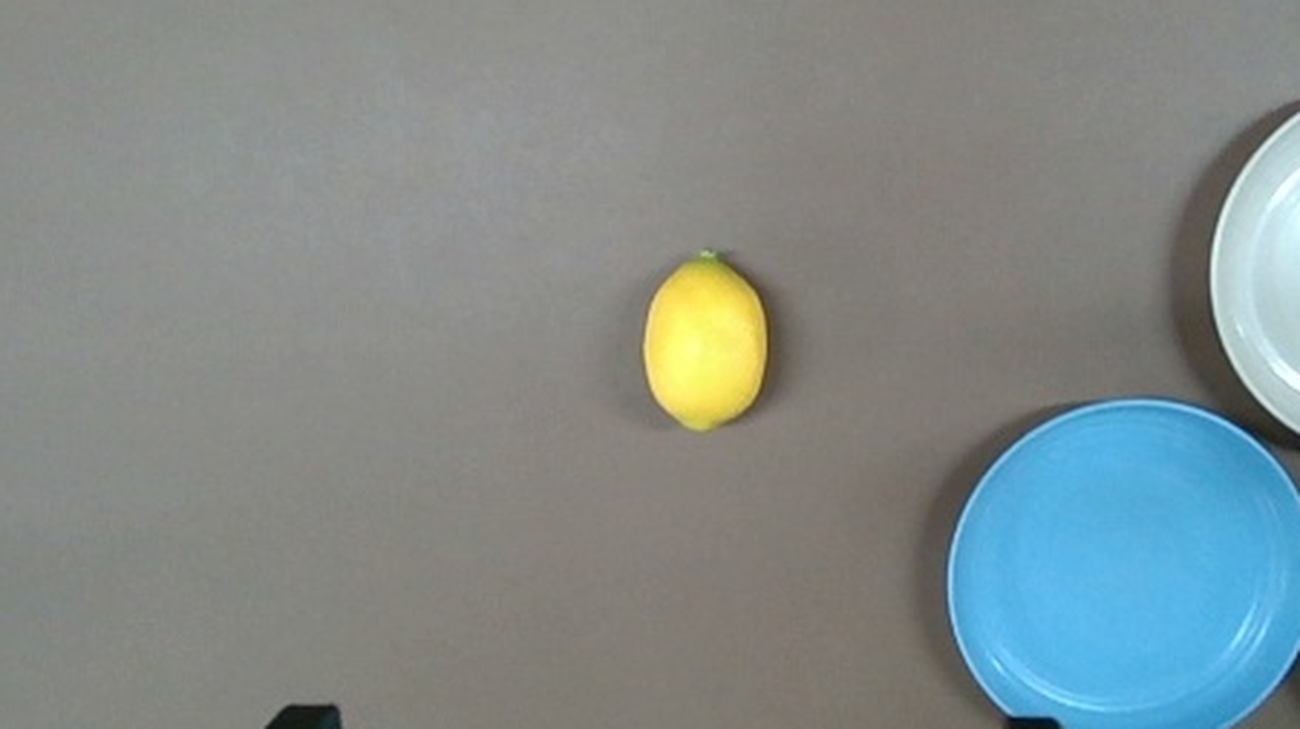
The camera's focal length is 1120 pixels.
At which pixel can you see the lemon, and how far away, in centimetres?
(x=710, y=341), 54.3 centimeters

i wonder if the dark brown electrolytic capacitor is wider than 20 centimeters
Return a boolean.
This image doesn't seem to have a dark brown electrolytic capacitor in it.

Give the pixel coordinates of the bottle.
I'd need a view that shows the bottle, and this one doesn't.

